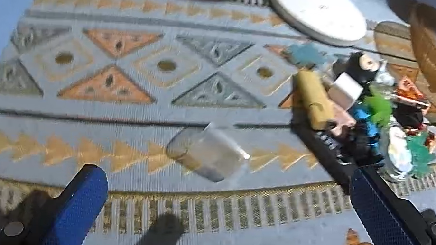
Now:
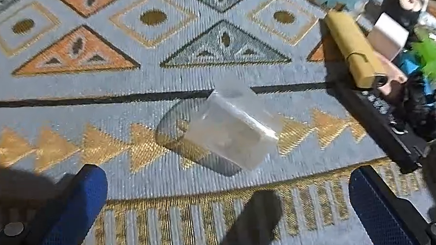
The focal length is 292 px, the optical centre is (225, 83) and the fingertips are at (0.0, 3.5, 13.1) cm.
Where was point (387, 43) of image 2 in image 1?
[343, 97]
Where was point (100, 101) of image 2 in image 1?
[127, 123]
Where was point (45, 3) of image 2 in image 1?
[81, 42]
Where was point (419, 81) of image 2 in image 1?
[363, 126]
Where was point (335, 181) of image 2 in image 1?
[290, 193]
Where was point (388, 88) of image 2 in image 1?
[338, 130]
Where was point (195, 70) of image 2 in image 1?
[195, 108]
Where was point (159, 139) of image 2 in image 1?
[168, 154]
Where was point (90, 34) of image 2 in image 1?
[119, 73]
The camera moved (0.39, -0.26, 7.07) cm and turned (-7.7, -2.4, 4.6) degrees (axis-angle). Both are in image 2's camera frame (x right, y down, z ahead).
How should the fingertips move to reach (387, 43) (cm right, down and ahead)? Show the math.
Match in image 1: (343, 97)
Lens distortion: too large to triangulate
Depth by eye ≈ 20.4 cm
Right of the camera ≈ 12.8 cm
Down from the camera ≈ -3.1 cm
Offset = (right, down, depth) − fingertips = (12.8, -3.1, 20.4) − (0.0, 3.5, 13.1) = (12.8, -6.6, 7.3) cm
Between the fingers? no
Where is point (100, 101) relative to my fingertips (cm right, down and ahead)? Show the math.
Match in image 1: (127, 123)
Lens distortion: small
Corrected for the turn = (127, 123) rotated by (7.7, 2.4, -4.6) degrees = (143, 90)
Disparity in x = 143 − 100 = 43 px
Pixels from centre = 143 − 225 = -82 px
Depth = (focal length × move right − pixels from centre × move ahead) ÷ disparity = (292 × 0.39 − (-82) × 7.07) ÷ 43 = (113.88 − (-579.74)) ÷ 43 = 693.62 ÷ 43 = 16.1 cm
Right of the camera ≈ -7.4 cm
Down from the camera ≈ 1.1 cm
Offset = (right, down, depth) − fingertips = (-7.4, 1.1, 16.1) − (0.0, 3.5, 13.1) = (-7.4, -2.4, 3.0) cm
Between the fingers? no
